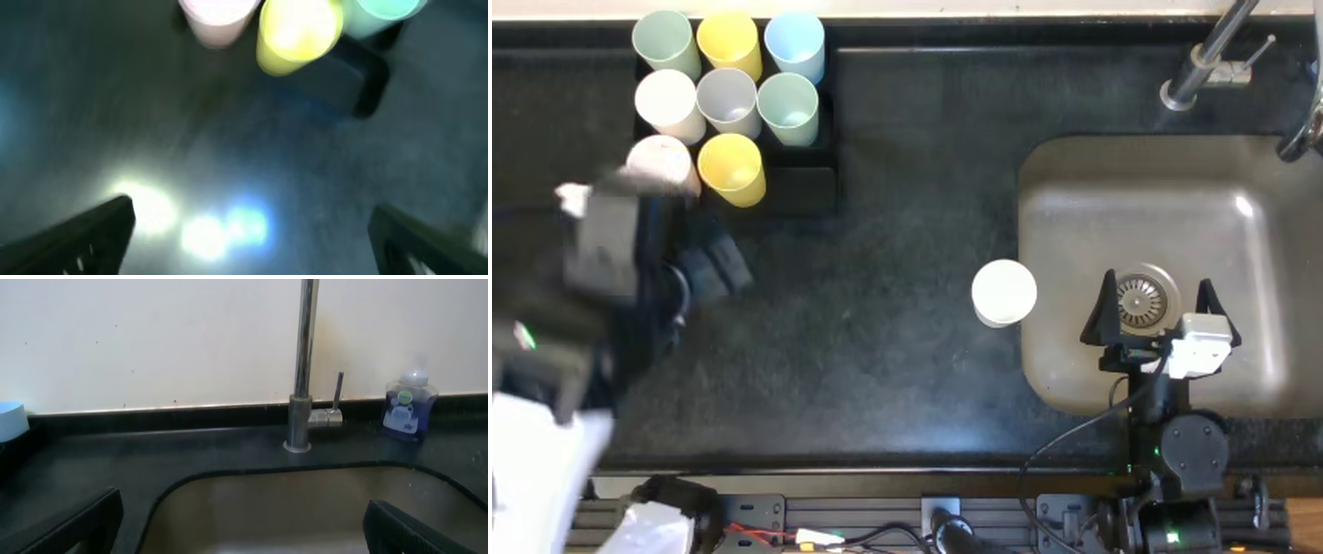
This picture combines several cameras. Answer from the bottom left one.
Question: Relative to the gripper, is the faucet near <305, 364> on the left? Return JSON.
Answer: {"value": false}

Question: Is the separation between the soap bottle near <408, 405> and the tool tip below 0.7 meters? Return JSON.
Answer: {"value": true}

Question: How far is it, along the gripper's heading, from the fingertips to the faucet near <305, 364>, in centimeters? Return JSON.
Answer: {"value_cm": 29.9}

